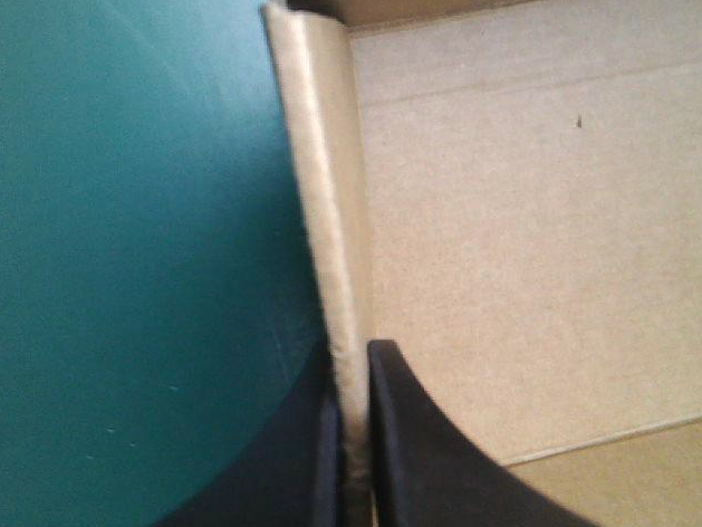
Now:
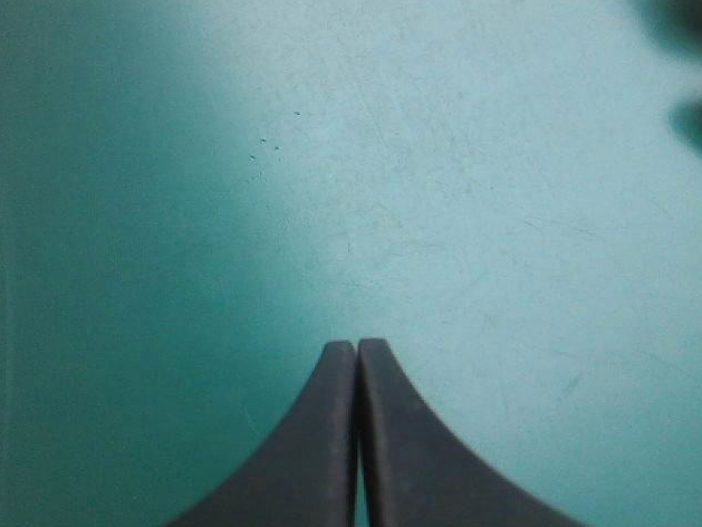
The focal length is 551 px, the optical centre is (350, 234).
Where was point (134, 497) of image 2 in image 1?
out of view
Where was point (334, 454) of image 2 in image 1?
on the gripper
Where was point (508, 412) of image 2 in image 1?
out of view
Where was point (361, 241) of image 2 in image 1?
out of view
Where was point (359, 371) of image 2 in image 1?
on the gripper
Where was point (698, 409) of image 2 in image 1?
out of view
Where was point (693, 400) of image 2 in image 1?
out of view
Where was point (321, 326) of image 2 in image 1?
out of view
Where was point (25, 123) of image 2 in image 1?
out of view
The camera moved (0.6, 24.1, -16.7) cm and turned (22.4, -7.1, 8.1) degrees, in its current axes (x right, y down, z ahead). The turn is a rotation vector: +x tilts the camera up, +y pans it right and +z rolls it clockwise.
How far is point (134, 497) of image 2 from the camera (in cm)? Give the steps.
Match in image 1: out of view, so can't triangulate
Depth by eye ≈ 30.3 cm
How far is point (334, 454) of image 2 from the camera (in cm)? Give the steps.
Match in image 1: it moves with the camera, so can't triangulate
Depth by eye ≈ 7.4 cm
